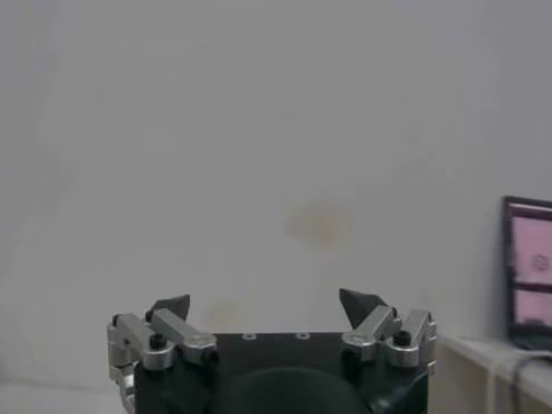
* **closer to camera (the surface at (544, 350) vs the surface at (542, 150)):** the surface at (544, 350)
